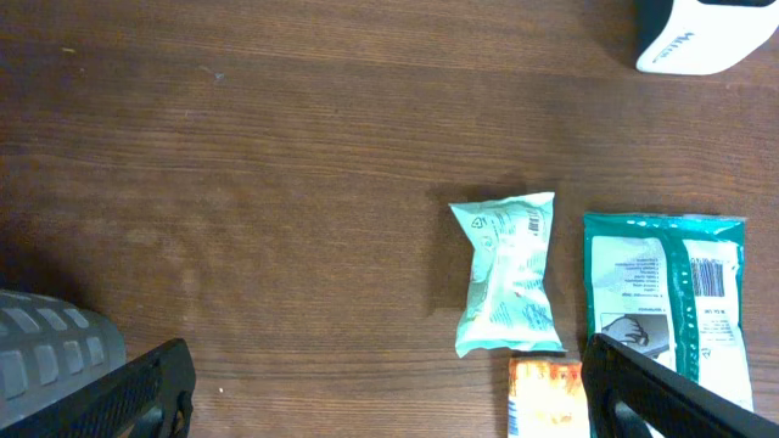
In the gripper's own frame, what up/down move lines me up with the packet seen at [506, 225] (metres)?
0.061 metres down

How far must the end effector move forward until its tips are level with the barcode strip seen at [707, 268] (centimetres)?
roughly 20.3 centimetres

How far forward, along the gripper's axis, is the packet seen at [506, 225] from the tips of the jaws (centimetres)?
roughly 19.1 centimetres

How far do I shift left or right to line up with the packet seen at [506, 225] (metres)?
0.087 metres right

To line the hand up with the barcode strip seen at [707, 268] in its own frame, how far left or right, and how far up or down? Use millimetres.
263 millimetres right / 106 millimetres down

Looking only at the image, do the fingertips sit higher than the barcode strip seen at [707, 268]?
no

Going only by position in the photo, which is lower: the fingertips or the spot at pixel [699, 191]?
the fingertips

